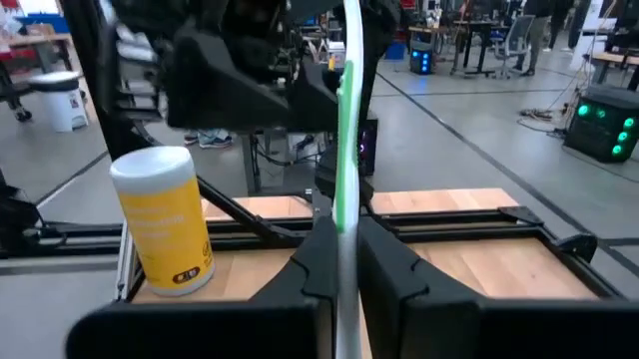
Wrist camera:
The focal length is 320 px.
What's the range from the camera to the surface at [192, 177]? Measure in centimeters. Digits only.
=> 46.6
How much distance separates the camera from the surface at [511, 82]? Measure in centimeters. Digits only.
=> 543.7
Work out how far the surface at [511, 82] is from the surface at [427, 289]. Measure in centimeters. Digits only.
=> 649.7
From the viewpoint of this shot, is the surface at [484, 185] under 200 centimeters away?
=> No
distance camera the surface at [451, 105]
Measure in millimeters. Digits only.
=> 4536
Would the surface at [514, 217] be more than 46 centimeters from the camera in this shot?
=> Yes
